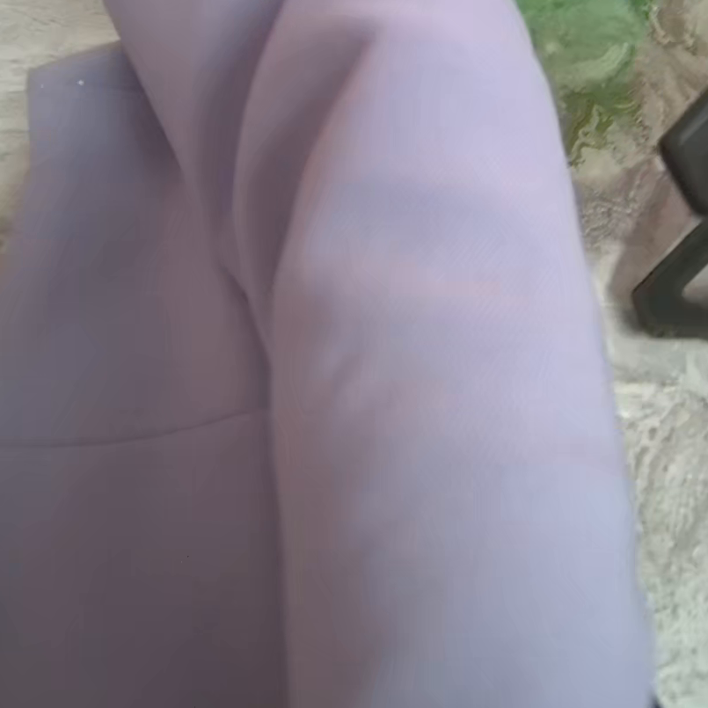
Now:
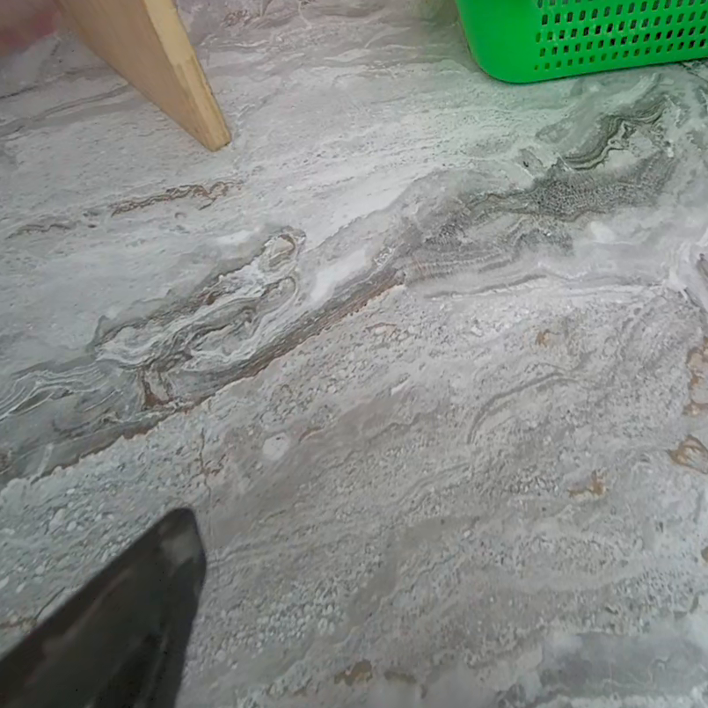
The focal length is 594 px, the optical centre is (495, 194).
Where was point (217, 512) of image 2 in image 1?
out of view
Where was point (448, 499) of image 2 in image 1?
out of view
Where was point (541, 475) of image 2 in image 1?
out of view
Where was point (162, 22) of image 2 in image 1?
out of view
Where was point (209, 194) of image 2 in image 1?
out of view
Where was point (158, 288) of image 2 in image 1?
out of view
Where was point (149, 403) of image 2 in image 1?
out of view
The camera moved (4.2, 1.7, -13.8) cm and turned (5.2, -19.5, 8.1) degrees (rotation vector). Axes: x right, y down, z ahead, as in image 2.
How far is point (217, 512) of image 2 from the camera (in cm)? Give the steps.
Match in image 1: out of view, so can't triangulate
Estimated depth ≈ 22.6 cm
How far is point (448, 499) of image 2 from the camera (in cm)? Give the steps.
Match in image 1: out of view, so can't triangulate
Estimated depth ≈ 22.5 cm
